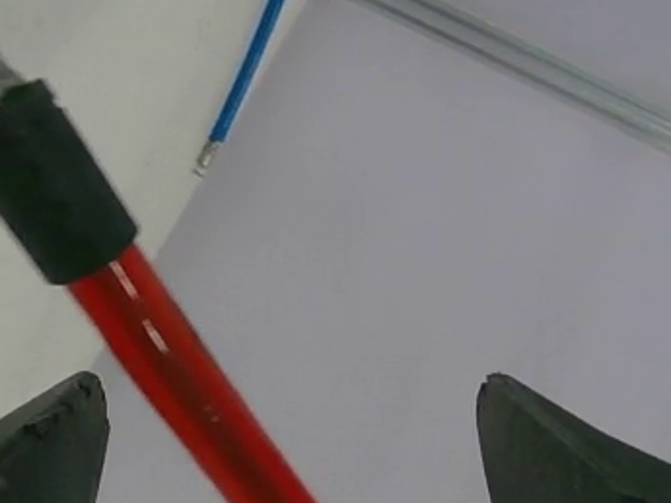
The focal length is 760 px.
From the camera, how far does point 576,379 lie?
750 mm

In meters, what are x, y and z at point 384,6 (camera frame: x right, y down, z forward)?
(0.053, -0.274, 0.871)

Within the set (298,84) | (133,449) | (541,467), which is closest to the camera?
(541,467)

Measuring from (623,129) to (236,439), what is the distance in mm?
850

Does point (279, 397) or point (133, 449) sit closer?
point (133, 449)

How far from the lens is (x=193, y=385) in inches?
4.67

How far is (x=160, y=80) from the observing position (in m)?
0.46

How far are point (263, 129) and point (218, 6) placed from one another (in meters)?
0.28

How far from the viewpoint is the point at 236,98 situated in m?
0.66

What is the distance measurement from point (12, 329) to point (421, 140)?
521 millimetres

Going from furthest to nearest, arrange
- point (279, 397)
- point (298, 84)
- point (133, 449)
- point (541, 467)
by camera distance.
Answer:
1. point (298, 84)
2. point (279, 397)
3. point (133, 449)
4. point (541, 467)

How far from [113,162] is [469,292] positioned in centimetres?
42.4

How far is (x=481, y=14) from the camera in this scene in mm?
856

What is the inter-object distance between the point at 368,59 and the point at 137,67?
0.47 meters

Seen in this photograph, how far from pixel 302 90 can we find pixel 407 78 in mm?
121

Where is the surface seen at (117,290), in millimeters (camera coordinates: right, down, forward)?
(-35, 6, 119)

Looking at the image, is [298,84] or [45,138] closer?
[45,138]

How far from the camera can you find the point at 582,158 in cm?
85.6

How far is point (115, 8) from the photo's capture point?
0.35 metres

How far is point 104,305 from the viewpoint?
0.12 metres

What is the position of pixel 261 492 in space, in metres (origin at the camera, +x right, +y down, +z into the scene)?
(-0.012, 0.039, 0.120)

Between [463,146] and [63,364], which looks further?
[463,146]

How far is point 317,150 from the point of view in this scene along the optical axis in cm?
78.9
